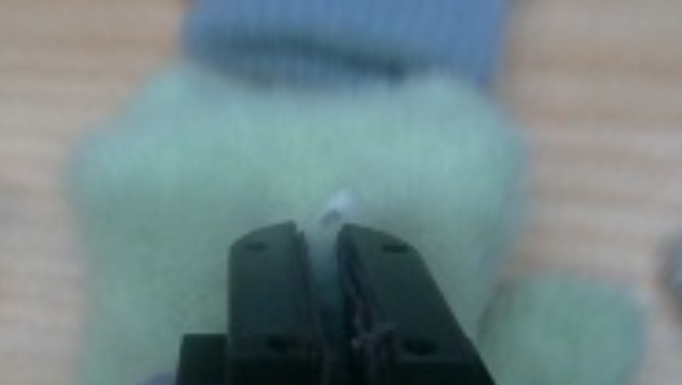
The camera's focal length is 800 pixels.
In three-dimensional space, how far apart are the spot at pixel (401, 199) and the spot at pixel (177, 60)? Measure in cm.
Best guess: 8 cm.
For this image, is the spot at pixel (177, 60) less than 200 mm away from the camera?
Yes
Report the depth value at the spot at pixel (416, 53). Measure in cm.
Looks like 14 cm.
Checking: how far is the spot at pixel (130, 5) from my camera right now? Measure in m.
I'd say 0.17 m.
